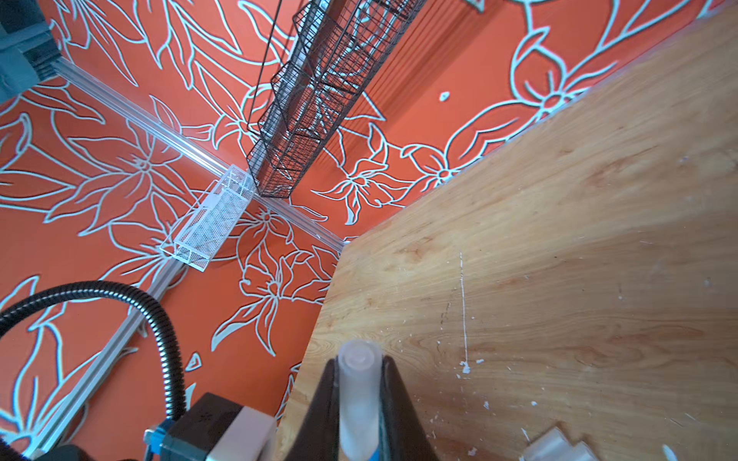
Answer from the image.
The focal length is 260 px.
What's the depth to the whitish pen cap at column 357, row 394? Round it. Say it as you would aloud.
Eight centimetres
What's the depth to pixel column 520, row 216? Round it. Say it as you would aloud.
Thirty-seven centimetres
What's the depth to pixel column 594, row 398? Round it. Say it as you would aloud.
Twenty-one centimetres
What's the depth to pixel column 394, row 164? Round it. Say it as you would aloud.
Sixty-four centimetres
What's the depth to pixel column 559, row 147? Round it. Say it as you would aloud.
Thirty-seven centimetres
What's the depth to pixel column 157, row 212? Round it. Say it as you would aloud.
Seventy-three centimetres
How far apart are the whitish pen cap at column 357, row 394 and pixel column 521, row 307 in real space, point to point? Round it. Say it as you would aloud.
Thirty centimetres
